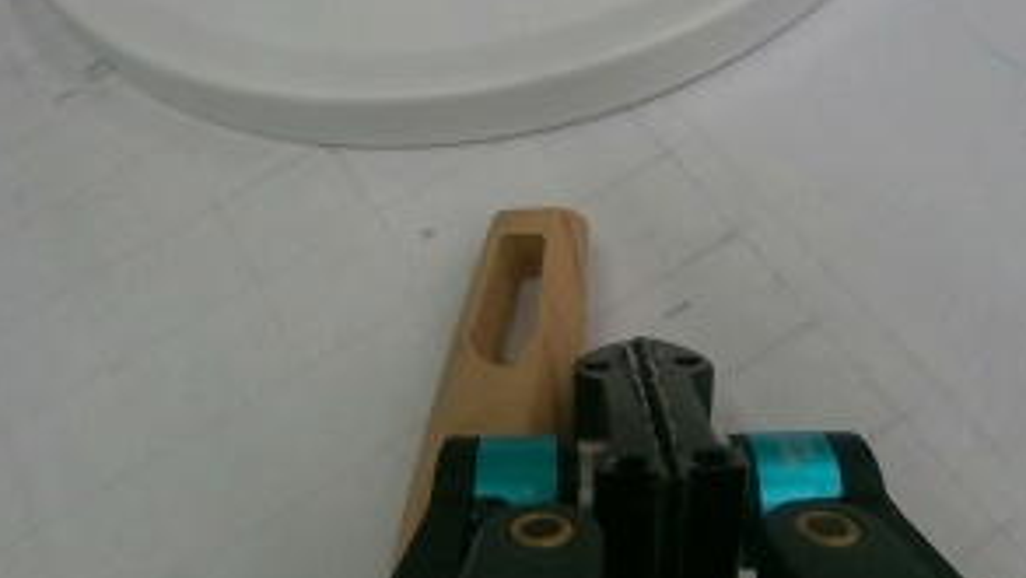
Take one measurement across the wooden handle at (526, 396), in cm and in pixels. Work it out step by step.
Actual size ≈ 1.7 cm
Opposite edges: (442, 372), (573, 410)
Size in pixels = √((573 − 442)² + (410 − 372)²) = 136 px
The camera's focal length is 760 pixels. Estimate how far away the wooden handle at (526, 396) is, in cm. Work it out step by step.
Distance from the camera = focal length × actual size / size in pixels = 760 × 1.7 / 136 = 9.5 cm
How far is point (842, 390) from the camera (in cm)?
11.2
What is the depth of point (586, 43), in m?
0.127
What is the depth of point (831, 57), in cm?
13.7
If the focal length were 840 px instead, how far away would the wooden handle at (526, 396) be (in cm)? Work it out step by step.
Distance from the camera = focal length × actual size / size in pixels = 840 × 1.7 / 136 = 10.5 cm
